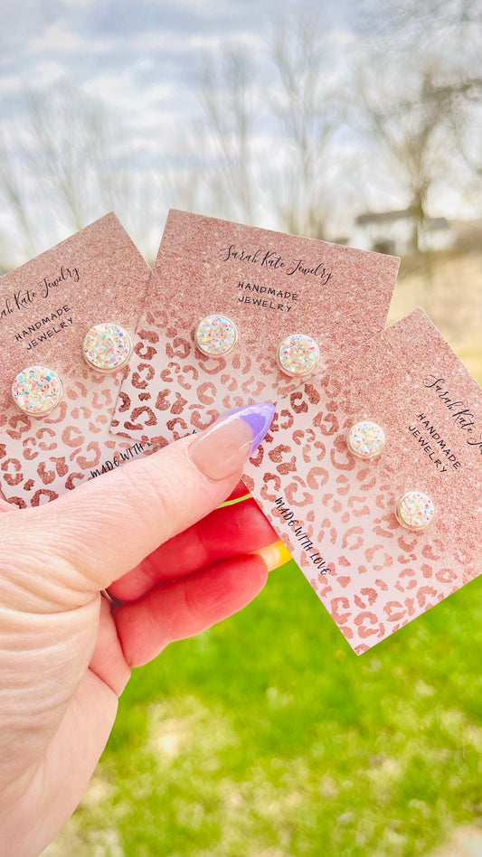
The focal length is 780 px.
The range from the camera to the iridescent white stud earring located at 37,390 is 0.17 m.
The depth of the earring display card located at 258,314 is 0.17 m.
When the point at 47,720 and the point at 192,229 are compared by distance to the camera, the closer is the point at 47,720.
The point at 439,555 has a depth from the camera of 0.17 m.
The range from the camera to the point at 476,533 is 0.17 m.
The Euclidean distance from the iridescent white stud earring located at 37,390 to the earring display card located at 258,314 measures 0.05 m.
